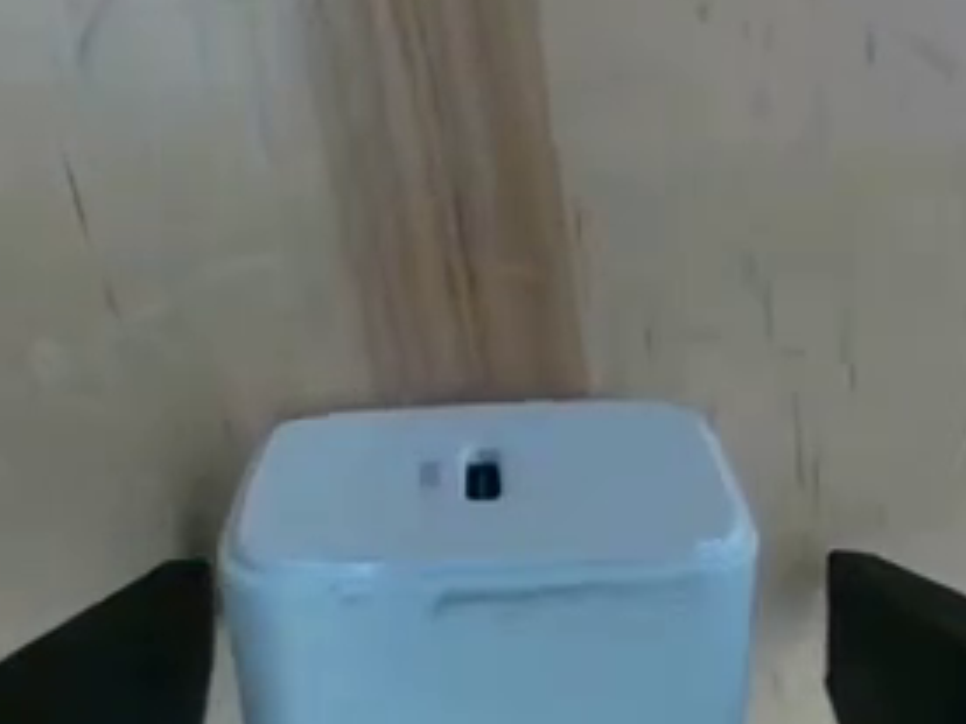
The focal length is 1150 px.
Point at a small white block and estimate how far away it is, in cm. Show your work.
Position in the image: (488, 694)
Edges: (243, 716), (747, 698)
Span in pixels = √((747 - 243)² + (716 - 698)²) = 504 px
True span ≈ 3.7 cm
Depth = focal length · true span / span in pixels = 1150 · 3.7 / 504 = 8.4 cm
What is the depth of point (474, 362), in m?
0.101
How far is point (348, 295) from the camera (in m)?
0.098
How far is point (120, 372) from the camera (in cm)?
10.1
